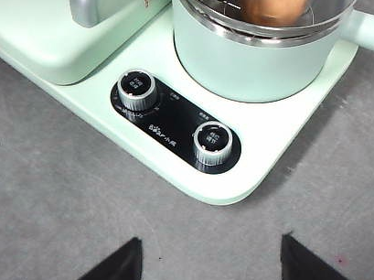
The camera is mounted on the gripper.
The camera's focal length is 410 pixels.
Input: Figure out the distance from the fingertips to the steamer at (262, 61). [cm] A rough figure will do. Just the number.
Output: 23
